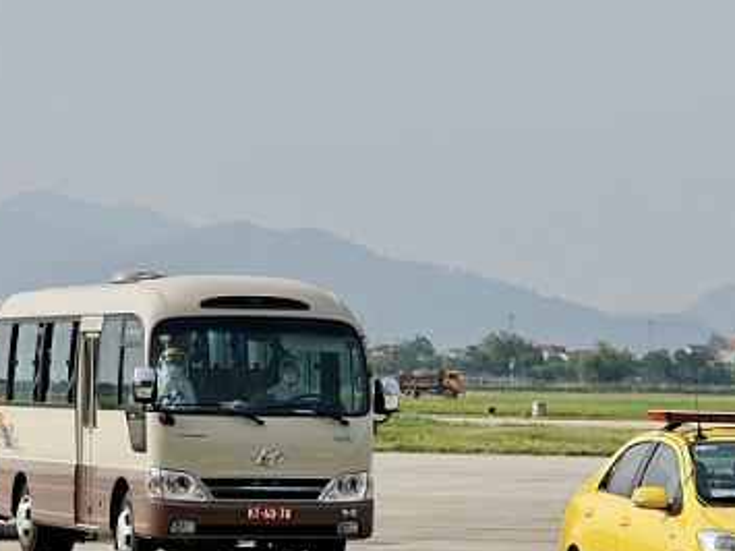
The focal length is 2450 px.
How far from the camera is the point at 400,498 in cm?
4082

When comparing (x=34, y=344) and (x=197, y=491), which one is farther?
(x=34, y=344)

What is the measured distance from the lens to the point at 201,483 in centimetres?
2259

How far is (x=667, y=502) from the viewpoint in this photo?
1629cm

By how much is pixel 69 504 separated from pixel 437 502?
15.1 meters

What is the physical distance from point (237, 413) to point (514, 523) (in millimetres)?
11395

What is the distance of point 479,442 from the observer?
7138 cm

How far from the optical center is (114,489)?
2367cm

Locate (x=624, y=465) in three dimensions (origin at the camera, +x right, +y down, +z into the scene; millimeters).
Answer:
(1854, 1368, 17713)

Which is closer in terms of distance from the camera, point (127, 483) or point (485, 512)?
point (127, 483)

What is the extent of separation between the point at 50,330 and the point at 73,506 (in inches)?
88.6

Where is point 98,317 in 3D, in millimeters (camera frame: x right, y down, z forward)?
(-2725, 430, 24807)

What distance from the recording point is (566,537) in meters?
18.0

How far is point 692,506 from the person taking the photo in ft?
52.8

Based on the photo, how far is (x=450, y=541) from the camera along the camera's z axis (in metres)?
29.5

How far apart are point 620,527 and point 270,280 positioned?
7.37m

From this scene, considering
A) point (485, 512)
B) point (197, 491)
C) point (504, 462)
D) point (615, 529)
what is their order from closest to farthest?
point (615, 529), point (197, 491), point (485, 512), point (504, 462)

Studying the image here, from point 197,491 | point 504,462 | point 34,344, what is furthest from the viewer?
point 504,462

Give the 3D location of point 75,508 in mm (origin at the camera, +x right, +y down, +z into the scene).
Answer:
(-2961, 2362, 24791)

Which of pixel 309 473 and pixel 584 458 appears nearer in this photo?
pixel 309 473

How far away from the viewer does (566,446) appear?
2639 inches

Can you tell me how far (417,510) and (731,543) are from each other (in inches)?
845

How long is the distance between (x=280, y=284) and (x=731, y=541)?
30.0ft
